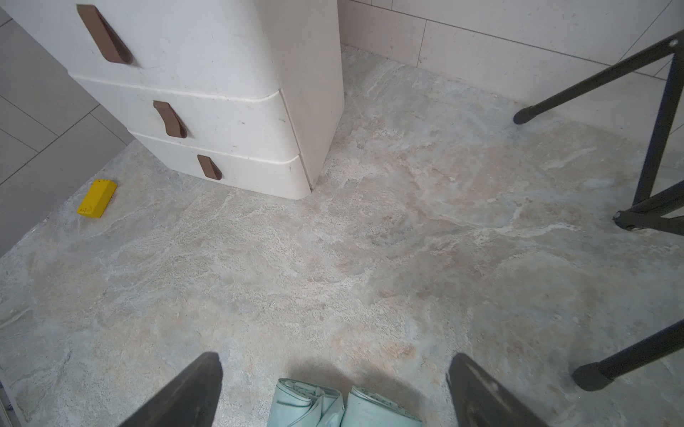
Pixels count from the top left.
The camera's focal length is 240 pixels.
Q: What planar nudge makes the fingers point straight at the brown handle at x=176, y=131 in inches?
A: The move is 7.0 inches left and 2.2 inches up.
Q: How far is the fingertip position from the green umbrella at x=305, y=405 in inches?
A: Roughly 6.3 inches.
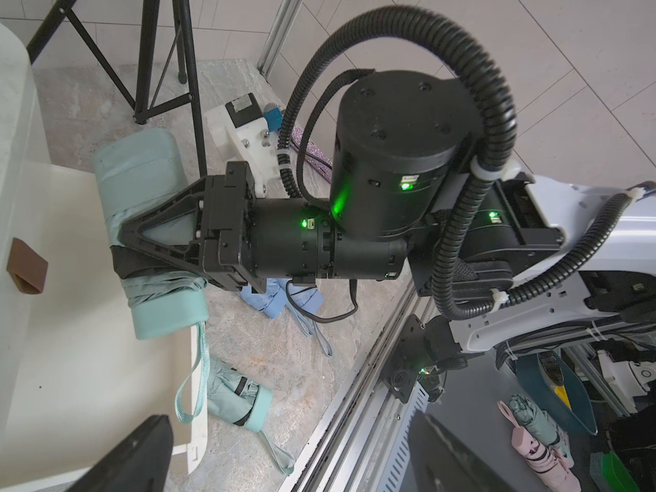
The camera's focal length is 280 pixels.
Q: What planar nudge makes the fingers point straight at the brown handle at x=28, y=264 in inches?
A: The move is 6.7 inches left and 0.3 inches up.
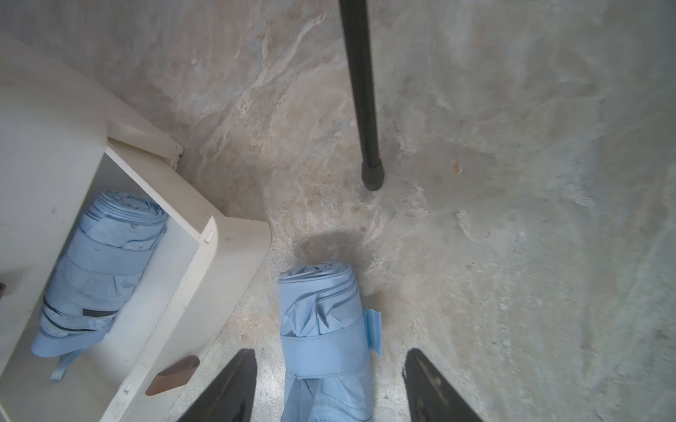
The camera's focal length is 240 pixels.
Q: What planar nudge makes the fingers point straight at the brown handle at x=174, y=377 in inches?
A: The move is 5.0 inches left and 4.2 inches down.
